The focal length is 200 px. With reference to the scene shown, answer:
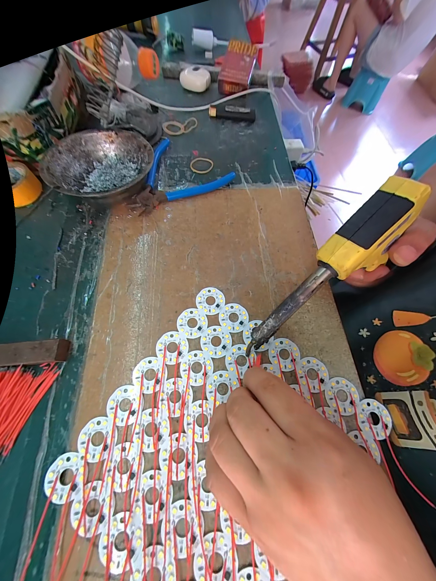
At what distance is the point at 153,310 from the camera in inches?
8.34

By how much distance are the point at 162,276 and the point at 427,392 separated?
0.857ft

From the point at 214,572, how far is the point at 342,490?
129 mm

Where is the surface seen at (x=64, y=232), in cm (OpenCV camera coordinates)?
(-19.0, -7.1, 24.9)

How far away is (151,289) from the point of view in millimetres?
220

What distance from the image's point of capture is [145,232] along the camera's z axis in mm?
248

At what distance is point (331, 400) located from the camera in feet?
0.607

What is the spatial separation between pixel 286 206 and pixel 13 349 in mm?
342

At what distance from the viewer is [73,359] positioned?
0.194m

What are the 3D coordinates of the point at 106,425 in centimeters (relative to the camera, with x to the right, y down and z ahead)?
(-9.5, 11.5, 17.1)

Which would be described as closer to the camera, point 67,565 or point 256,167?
point 67,565

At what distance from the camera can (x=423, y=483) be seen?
16.3 centimetres

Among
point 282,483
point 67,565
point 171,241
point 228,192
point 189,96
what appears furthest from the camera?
point 189,96

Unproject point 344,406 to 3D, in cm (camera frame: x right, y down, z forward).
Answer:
(11.5, 10.6, 18.3)

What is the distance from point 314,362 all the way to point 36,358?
0.846ft

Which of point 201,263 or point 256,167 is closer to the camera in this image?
point 201,263

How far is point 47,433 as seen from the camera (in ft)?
0.564

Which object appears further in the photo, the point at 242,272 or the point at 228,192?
the point at 228,192

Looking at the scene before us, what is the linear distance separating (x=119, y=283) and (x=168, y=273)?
54 millimetres

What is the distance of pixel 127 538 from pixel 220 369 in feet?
0.438

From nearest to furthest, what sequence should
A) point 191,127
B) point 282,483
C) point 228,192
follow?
point 282,483, point 228,192, point 191,127

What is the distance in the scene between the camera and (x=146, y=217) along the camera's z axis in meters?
0.258

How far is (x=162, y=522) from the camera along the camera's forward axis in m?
0.149
